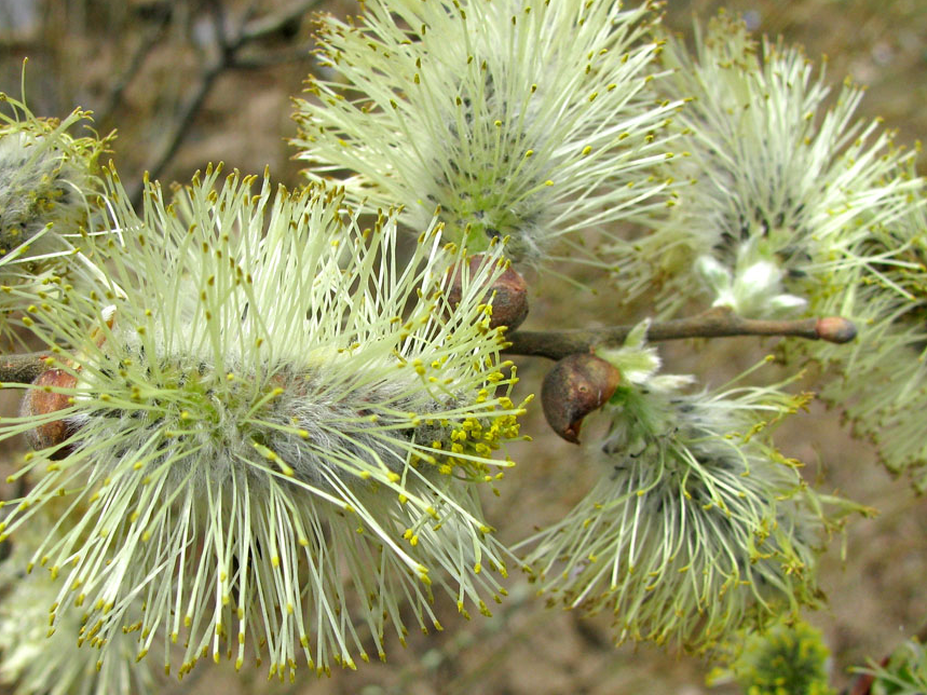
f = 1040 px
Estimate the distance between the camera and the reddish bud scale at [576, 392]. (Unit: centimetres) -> Approx. 5.6 centimeters
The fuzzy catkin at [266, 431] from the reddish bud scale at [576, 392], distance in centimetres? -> Approx. 1.8 centimeters
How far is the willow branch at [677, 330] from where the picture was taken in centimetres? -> Approx. 6.1 centimeters
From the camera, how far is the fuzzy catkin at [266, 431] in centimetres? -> Approx. 4.9 centimeters
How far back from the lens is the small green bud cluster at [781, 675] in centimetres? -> Approx. 7.1 centimeters
